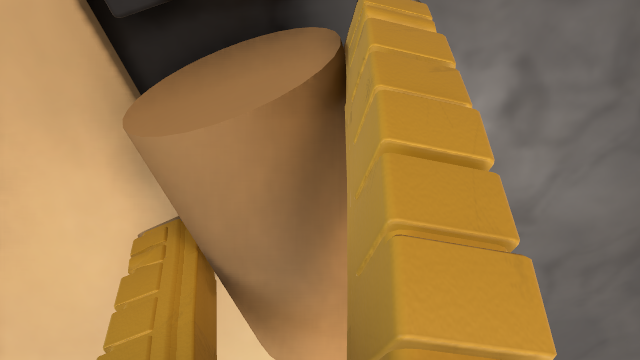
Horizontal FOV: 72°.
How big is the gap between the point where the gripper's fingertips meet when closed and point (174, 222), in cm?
5.1

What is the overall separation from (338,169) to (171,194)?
4.2cm

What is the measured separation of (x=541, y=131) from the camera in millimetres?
174

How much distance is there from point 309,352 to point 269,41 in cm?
9.4

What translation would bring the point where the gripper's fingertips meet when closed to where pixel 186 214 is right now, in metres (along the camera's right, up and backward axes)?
(-0.037, -0.003, 0.030)

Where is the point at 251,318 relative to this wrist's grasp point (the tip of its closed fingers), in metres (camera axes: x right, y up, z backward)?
(-0.024, -0.036, 0.007)

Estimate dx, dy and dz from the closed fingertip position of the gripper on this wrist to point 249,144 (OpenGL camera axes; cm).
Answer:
(-1.8, 1.4, 4.8)

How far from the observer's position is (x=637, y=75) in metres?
0.16

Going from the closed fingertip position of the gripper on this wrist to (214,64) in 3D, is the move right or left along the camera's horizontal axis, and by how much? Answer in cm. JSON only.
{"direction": "left", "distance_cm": 3.4}

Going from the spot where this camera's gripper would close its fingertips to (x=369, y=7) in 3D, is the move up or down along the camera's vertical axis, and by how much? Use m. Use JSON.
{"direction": "up", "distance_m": 0.043}

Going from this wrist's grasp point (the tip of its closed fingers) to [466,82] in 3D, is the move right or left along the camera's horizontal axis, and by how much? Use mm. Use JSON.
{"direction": "right", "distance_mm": 51}

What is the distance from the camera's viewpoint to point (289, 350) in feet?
0.45

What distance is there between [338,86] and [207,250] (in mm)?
57

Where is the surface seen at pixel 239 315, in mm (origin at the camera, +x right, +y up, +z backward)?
(-41, -68, -221)

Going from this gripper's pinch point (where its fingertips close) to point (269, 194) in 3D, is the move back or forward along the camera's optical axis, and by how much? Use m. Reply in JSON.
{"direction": "back", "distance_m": 0.041}

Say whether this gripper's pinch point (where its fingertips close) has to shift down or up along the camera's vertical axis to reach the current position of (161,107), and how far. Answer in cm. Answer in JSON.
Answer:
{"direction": "up", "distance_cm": 2.4}

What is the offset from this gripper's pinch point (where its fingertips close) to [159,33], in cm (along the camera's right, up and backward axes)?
(-5.8, 5.6, -0.9)

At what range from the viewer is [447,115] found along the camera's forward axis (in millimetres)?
65

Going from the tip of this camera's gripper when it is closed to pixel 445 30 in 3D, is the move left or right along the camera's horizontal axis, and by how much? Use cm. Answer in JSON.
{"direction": "right", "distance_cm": 4.0}

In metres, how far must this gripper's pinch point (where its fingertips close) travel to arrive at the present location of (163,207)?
0.08
